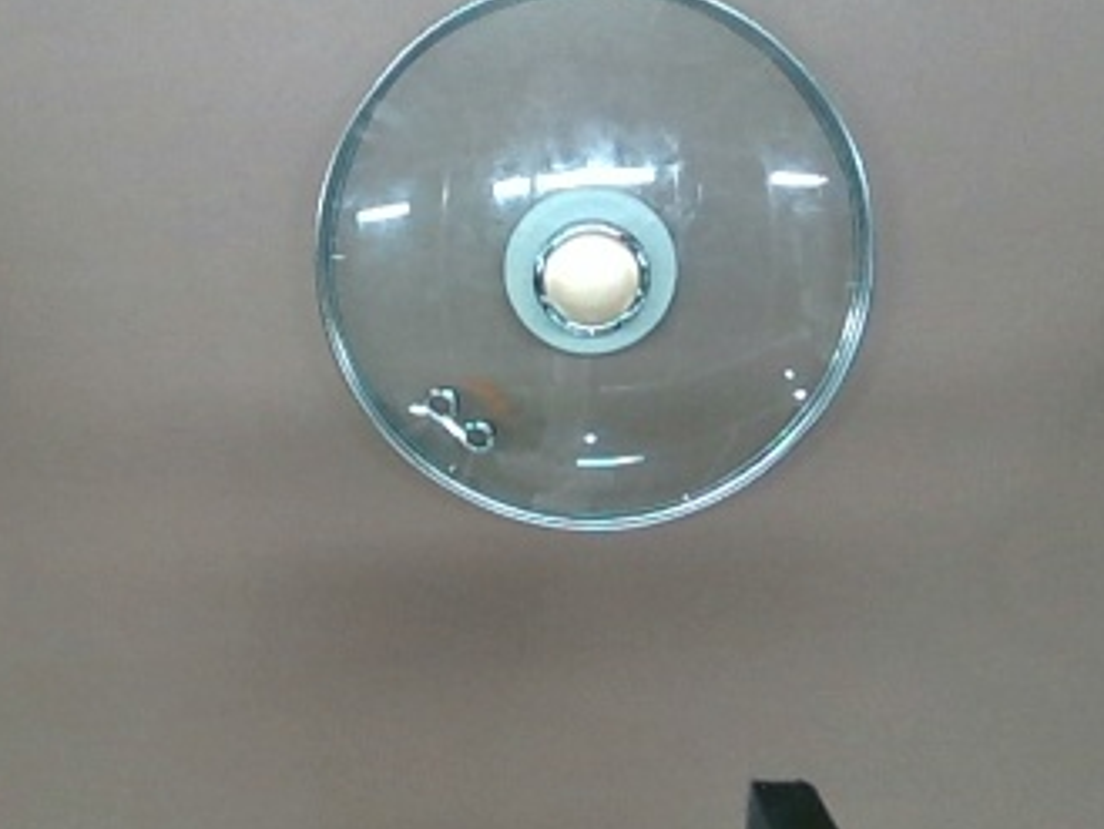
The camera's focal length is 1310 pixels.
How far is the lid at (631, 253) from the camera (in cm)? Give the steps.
True size ≈ 23.7 cm
Edge pixels: (320, 253), (870, 253)
Size in pixels = 870 − 320 = 550 px
Depth = focal length × true size / size in pixels = 1310 × 23.7 / 550 = 56.4 cm
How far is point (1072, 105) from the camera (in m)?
0.539
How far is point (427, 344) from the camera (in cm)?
57.6
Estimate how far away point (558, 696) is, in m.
0.594
